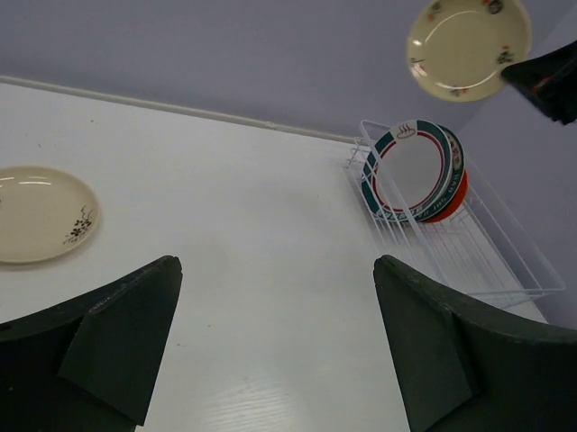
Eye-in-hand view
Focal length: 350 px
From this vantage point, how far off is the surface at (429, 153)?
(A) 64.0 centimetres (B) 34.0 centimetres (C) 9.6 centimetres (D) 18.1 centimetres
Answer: (A) 64.0 centimetres
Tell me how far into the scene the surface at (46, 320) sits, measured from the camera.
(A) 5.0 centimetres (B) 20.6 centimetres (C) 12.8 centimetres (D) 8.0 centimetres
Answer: (D) 8.0 centimetres
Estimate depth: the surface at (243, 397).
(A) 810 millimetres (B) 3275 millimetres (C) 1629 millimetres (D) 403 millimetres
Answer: (D) 403 millimetres
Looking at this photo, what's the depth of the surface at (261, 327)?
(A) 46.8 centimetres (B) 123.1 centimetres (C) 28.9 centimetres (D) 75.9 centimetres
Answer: (A) 46.8 centimetres
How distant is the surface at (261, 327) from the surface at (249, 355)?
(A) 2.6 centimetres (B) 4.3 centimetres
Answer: (B) 4.3 centimetres
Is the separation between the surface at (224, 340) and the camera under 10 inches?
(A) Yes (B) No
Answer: (B) No
